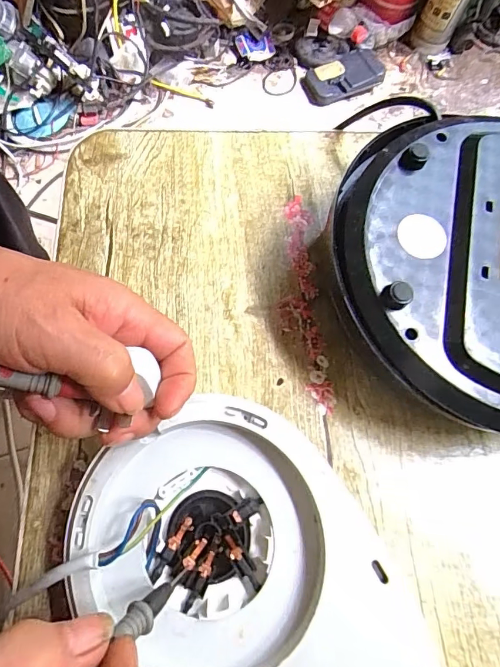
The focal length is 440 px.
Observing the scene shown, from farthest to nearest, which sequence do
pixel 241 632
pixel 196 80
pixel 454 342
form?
pixel 196 80
pixel 454 342
pixel 241 632

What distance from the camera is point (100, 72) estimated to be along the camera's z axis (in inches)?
35.86

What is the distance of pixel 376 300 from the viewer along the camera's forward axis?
26.9 cm

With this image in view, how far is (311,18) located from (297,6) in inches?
1.67

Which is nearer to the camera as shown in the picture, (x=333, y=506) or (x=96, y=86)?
(x=333, y=506)

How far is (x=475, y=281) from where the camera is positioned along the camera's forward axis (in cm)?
26.8

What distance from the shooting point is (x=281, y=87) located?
1.017m

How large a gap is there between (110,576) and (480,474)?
0.235 m

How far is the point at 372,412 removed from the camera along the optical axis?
1.010 feet

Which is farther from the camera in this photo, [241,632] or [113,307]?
[241,632]

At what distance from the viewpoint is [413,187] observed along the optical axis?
0.290 meters

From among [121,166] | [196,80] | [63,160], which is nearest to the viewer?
[121,166]

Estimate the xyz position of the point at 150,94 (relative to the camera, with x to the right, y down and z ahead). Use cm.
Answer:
(-23.4, -55.8, 95.3)

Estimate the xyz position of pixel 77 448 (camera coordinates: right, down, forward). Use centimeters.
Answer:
(-11.0, 7.1, 27.5)

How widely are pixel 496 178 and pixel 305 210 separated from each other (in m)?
0.132

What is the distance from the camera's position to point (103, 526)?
9.54 inches

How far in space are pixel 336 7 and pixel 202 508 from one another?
3.888 ft

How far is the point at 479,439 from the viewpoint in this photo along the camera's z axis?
0.312 meters

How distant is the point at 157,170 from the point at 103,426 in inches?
9.02

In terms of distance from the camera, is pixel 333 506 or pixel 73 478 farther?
pixel 73 478

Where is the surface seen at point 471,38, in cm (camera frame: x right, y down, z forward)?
(55.9, -75.3, 109.5)

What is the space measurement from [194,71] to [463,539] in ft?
3.411

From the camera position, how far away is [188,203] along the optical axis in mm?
344
